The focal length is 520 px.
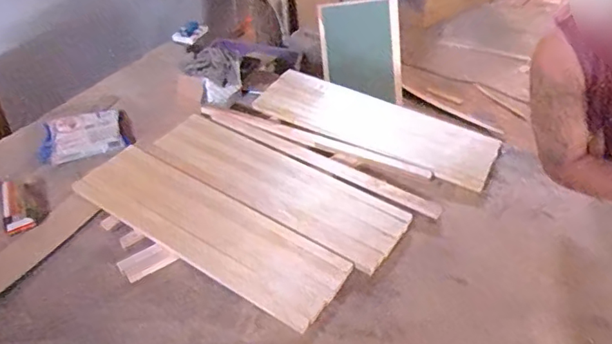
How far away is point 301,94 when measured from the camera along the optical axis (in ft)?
4.334

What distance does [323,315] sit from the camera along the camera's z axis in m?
0.895

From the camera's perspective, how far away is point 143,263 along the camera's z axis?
0.970 meters

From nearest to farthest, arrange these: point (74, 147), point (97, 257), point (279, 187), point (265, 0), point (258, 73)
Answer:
1. point (97, 257)
2. point (279, 187)
3. point (74, 147)
4. point (258, 73)
5. point (265, 0)

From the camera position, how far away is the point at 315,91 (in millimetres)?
1350

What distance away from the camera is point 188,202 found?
105.7 centimetres

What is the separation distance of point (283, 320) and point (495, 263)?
1.368ft

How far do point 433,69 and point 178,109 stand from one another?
1.682 metres

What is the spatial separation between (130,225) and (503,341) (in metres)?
0.716

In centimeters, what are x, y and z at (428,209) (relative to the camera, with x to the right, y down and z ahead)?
(25.3, 7.7, 107.3)

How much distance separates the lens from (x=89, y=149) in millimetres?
1198

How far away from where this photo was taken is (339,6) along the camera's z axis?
235.6cm

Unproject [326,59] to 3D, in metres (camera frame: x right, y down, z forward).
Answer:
(0.100, -0.535, 2.460)

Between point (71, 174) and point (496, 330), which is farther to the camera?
point (71, 174)

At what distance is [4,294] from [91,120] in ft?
1.610

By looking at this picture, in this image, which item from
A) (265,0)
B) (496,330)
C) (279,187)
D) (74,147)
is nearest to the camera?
(496,330)

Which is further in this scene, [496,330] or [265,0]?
[265,0]

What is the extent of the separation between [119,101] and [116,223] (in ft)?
1.300

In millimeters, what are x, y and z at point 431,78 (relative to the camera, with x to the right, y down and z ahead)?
(625, -464, 2578)

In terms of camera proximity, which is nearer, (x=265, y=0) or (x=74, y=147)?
(x=74, y=147)

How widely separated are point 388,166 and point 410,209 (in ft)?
0.422

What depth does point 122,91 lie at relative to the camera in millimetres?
1292

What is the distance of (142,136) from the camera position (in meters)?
1.296
